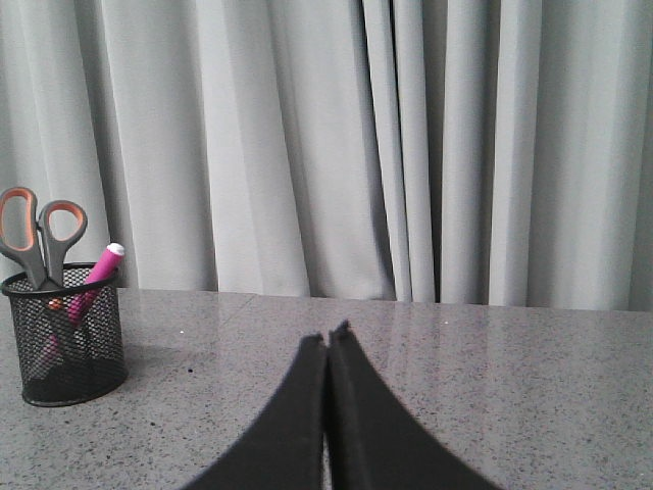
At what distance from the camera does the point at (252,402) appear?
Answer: 39.7 centimetres
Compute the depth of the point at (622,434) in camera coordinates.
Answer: 34.9 centimetres
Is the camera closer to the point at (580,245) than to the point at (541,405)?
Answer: nope
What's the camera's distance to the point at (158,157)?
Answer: 66.9 centimetres
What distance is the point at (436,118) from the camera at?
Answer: 62.8 centimetres
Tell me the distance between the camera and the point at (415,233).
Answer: 63.8 centimetres
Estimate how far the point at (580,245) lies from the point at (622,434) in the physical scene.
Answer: 30.8 centimetres
